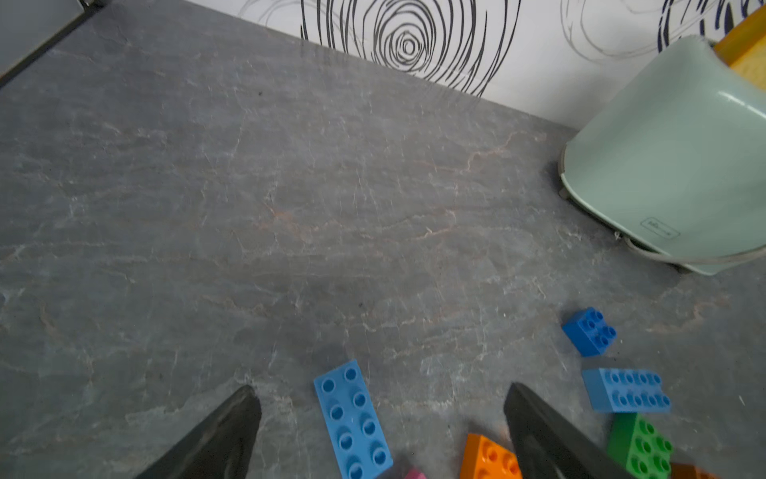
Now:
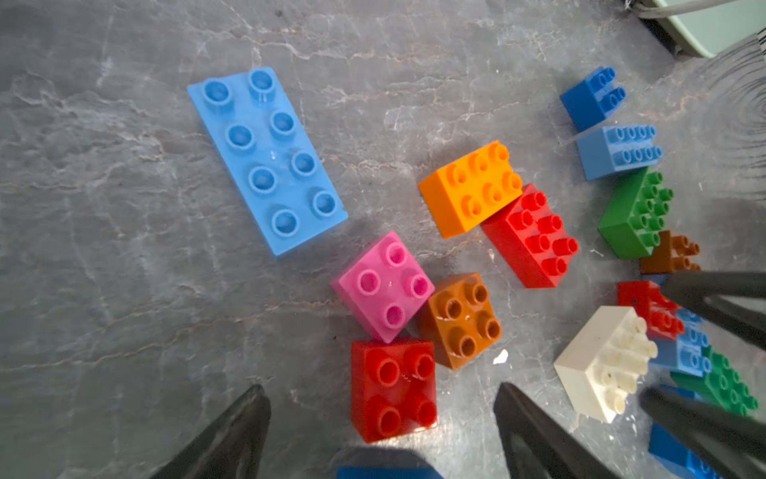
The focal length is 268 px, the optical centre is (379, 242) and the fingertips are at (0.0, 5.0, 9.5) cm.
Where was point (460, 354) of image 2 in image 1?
out of view
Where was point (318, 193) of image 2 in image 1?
[376, 449]
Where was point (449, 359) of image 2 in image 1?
out of view
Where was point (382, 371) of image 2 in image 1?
out of view
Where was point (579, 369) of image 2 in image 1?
out of view
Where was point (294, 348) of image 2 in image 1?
out of view
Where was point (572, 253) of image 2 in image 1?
out of view
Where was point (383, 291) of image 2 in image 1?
out of view
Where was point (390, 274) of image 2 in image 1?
out of view
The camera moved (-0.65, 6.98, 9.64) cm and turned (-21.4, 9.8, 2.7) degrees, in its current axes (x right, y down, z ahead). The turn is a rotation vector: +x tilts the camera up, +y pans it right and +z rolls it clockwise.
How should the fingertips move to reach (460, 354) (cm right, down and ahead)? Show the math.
Match in image 1: out of view, so can't triangulate
Depth by eye: about 11.4 cm
Right of the camera: about 3.4 cm
Down from the camera: about 4.5 cm
Offset = (right, down, depth) - fingertips = (3.4, 4.5, 11.4) - (0.0, 5.0, 9.5) = (3.4, -0.5, 1.9) cm
Would closing now pinch that exact spot? no
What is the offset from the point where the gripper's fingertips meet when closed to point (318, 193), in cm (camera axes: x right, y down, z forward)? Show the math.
Match in image 1: (376, 449)
Lens distortion: small, but non-square pixels can throw off triangulation
Depth by eye: about 10.0 cm
Right of the camera = (x - centre x) * depth / focal length = (318 - 379) * 10.0 / 268 = -2.3 cm
Down from the camera = (y - centre y) * depth / focal length = (193 - 242) * 10.0 / 268 = -1.8 cm
Offset = (right, down, depth) - fingertips = (-2.3, -1.8, 10.0) - (0.0, 5.0, 9.5) = (-2.3, -6.8, 0.5) cm
Would closing now pinch that exact spot? no
